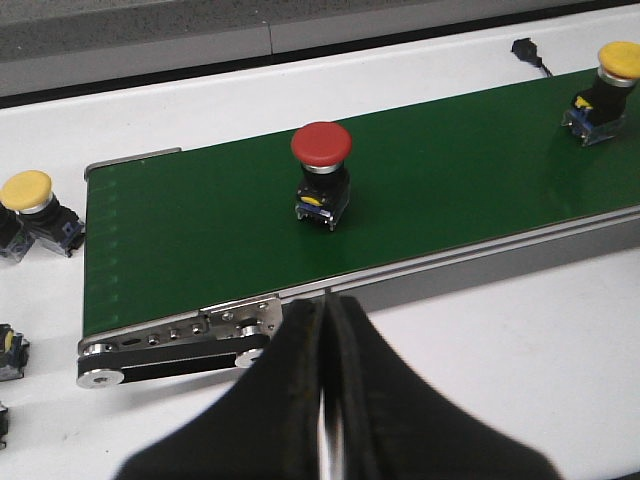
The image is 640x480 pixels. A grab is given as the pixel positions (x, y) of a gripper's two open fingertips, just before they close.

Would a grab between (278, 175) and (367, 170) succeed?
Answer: Yes

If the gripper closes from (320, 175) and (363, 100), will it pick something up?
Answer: No

